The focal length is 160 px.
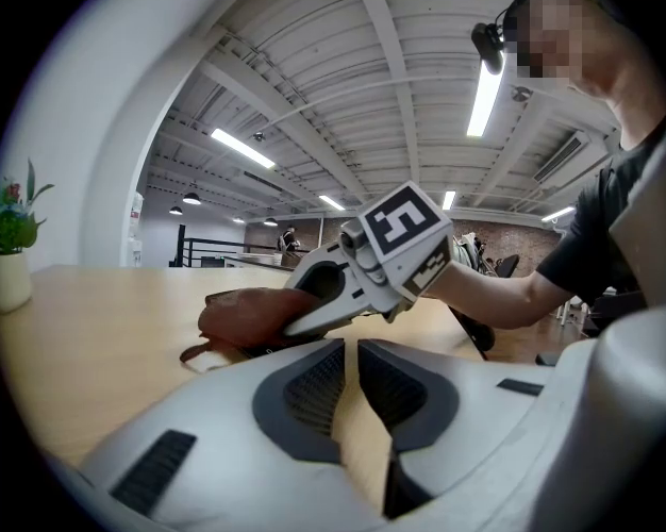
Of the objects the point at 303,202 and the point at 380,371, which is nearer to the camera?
the point at 380,371

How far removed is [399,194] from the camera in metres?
0.13

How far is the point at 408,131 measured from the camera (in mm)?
1724

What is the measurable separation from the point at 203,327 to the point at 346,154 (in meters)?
3.76

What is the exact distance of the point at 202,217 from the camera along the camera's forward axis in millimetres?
4822

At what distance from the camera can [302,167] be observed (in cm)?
360.3

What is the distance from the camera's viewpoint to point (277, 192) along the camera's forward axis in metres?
4.67

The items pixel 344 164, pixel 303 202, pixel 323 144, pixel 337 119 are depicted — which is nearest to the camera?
pixel 337 119

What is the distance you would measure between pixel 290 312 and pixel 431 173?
14.484ft

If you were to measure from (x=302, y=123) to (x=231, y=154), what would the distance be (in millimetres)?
2016

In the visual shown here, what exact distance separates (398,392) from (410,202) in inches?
5.28

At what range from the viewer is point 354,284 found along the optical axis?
0.15 m

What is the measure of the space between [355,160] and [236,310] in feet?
12.78

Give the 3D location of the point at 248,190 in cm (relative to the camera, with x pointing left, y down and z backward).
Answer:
(289.7, -250.3, -480.7)

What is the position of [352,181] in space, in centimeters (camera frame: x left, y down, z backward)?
(-49.8, -224.8, -389.5)

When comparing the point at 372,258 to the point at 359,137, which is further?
the point at 359,137

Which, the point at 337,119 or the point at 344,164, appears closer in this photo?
the point at 337,119

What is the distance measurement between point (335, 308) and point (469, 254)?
100.6 cm

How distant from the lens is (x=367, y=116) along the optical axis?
1.84 metres

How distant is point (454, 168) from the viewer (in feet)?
8.55

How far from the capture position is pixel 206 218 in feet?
16.26

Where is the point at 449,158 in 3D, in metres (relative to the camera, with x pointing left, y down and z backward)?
(-2.297, -2.168, -2.322)

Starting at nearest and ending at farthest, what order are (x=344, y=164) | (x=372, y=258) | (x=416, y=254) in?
1. (x=416, y=254)
2. (x=372, y=258)
3. (x=344, y=164)
